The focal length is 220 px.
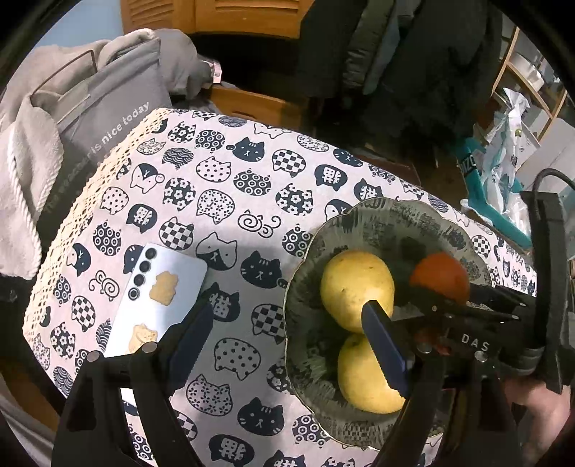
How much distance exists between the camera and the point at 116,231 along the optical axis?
7.50 inches

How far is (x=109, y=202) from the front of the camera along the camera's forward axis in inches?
7.82

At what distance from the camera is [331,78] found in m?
0.370

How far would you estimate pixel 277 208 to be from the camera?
0.771 ft

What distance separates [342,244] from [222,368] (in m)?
0.172

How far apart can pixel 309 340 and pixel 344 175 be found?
7.32 inches

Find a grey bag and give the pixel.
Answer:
(108, 119)

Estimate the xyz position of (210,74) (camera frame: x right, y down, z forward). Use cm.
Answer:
(-22.3, -49.7, 48.3)

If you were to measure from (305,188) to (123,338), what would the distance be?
249 millimetres

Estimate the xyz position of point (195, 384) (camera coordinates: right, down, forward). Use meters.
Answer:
(-0.080, 0.126, 0.153)

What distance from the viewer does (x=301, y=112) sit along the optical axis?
0.562 metres

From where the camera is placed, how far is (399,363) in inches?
2.61

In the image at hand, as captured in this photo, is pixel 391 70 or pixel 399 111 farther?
pixel 399 111

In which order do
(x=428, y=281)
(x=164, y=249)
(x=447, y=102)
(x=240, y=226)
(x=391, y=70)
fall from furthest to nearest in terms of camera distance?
(x=447, y=102)
(x=391, y=70)
(x=240, y=226)
(x=164, y=249)
(x=428, y=281)

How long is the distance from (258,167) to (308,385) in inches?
9.31

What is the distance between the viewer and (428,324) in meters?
0.130

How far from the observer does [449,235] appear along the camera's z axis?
0.211 m

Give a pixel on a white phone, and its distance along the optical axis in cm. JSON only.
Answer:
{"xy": [158, 298], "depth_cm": 17.3}

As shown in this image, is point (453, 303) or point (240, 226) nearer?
point (453, 303)
